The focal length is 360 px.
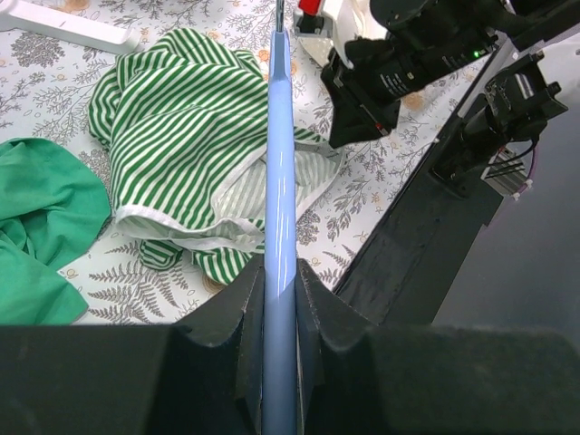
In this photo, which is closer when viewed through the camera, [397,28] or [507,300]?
[397,28]

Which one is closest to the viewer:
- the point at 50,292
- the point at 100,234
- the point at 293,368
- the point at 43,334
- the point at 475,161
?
the point at 43,334

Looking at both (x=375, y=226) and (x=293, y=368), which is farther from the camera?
(x=375, y=226)

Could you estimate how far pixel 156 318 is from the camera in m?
0.382

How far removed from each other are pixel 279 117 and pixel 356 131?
28.2 centimetres

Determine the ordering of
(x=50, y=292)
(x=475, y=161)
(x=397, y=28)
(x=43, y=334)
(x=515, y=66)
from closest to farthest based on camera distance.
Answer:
1. (x=43, y=334)
2. (x=397, y=28)
3. (x=50, y=292)
4. (x=515, y=66)
5. (x=475, y=161)

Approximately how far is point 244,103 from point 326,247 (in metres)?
0.216

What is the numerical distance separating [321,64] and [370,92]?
0.690 feet

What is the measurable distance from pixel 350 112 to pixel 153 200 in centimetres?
22.9

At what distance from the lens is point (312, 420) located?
0.243 ft

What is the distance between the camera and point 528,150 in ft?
1.762

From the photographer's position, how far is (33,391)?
3.0cm

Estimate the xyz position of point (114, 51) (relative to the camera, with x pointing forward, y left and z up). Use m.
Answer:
(0.477, 0.228, 0.230)

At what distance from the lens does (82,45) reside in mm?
476

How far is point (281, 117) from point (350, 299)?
1.062 ft

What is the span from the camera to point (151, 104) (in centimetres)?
41.5

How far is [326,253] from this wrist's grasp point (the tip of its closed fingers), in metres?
0.303

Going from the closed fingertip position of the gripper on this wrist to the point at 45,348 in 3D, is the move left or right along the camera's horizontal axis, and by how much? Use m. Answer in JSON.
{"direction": "left", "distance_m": 0.020}

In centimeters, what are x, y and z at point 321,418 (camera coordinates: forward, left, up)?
(6.4, -0.7, -3.6)

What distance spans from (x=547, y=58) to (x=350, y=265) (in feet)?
1.077

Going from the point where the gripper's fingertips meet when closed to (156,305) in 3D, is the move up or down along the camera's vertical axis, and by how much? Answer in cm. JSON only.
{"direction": "down", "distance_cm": 7.5}

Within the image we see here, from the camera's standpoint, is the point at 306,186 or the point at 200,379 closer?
the point at 200,379

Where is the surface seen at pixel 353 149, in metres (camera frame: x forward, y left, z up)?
(0.507, -0.101, 0.102)

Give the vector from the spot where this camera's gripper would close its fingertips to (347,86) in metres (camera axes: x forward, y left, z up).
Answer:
(0.205, -0.066, 0.152)

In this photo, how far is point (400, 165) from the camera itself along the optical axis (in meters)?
0.514

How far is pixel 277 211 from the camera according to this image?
5.16 inches

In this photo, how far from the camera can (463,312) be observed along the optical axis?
45.6 cm
